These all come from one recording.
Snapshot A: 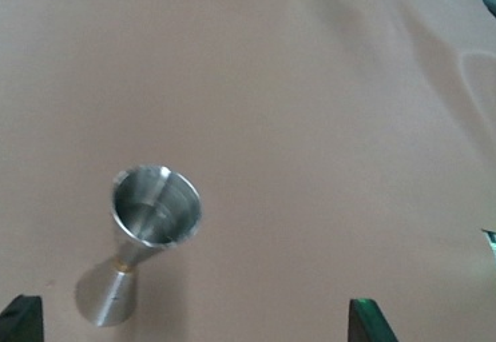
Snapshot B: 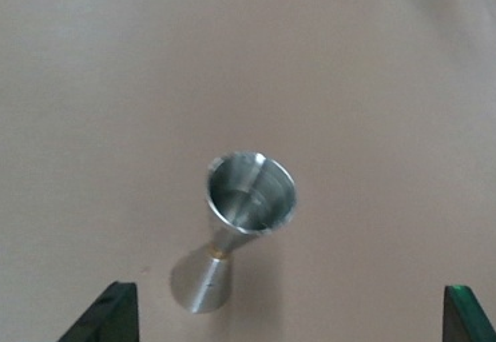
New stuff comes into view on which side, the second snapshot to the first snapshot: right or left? right
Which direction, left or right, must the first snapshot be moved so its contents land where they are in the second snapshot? right
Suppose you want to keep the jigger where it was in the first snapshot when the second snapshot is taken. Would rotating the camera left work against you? yes
